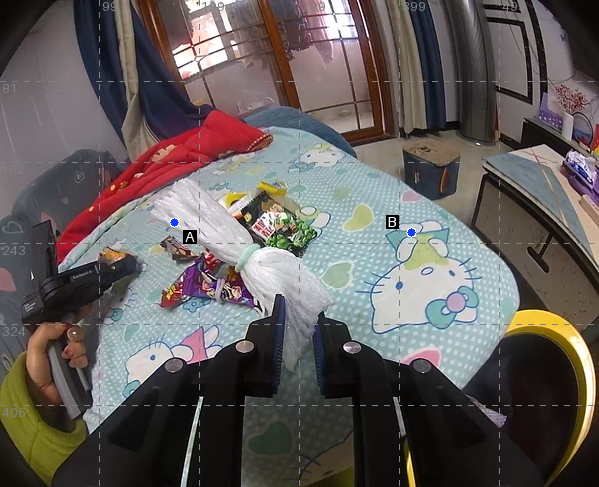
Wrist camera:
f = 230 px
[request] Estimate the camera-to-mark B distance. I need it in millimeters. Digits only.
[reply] 197
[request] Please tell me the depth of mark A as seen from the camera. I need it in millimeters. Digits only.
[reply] 124
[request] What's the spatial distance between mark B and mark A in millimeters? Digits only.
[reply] 195
